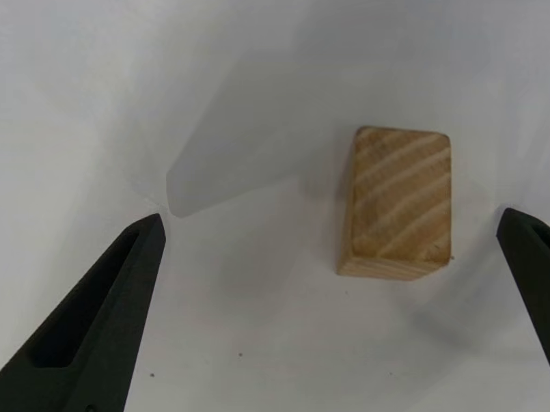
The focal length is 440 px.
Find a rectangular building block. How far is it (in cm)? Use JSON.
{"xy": [398, 201], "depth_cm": 11.1}
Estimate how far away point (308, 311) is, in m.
0.152
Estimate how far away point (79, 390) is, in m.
0.071
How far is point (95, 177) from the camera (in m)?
0.128
